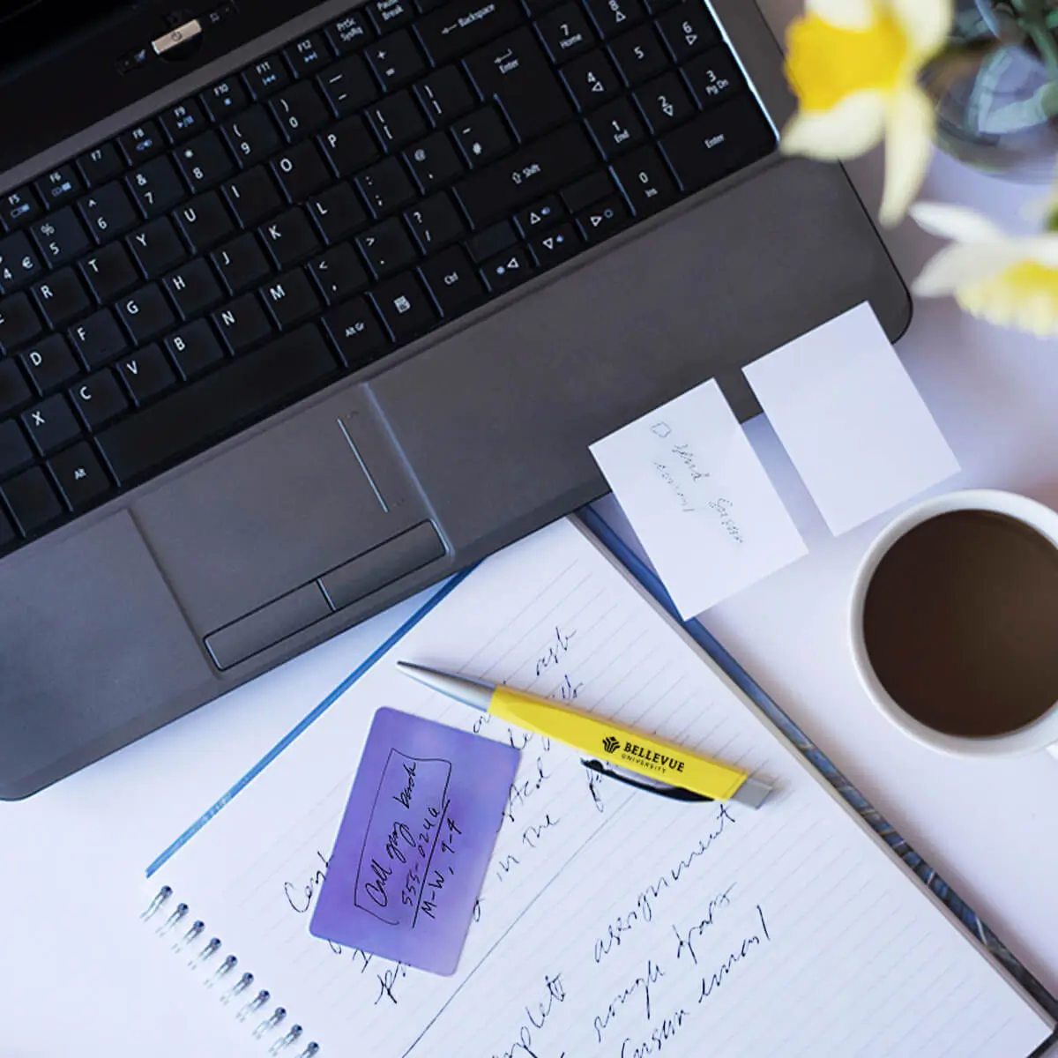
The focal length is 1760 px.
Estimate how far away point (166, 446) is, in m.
0.62
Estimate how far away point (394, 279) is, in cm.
61.5
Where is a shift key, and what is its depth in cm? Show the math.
Pixel: (525, 175)
Endpoints: (464, 208), (588, 143)
Size in pixels = √((588 − 464)² + (208 − 143)²) = 140 px
Actual size ≈ 4.9 cm
Depth = focal length × actual size / size in pixels = 1760 × 4.9 / 140 = 61.6 cm
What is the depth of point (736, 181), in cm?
61.3
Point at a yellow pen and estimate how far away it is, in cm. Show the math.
Pixel: (599, 737)
Endpoints: (400, 665), (762, 798)
Size in pixels = √((762 − 400)² + (798 − 665)²) = 386 px
Actual size ≈ 14.0 cm
Depth = focal length × actual size / size in pixels = 1760 × 14.0 / 386 = 63.8 cm
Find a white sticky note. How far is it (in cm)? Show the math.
Pixel: (699, 499)
Endpoints: (651, 413), (746, 586)
Size in pixels = √((746 − 651)² + (586 − 413)²) = 197 px
Actual size ≈ 7.1 cm
Depth = focal length × actual size / size in pixels = 1760 × 7.1 / 197 = 63.4 cm
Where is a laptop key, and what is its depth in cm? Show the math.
Pixel: (216, 404)
Endpoints: (106, 461), (326, 347)
Size in pixels = √((326 − 106)² + (461 − 347)²) = 248 px
Actual size ≈ 8.8 cm
Depth = focal length × actual size / size in pixels = 1760 × 8.8 / 248 = 62.5 cm
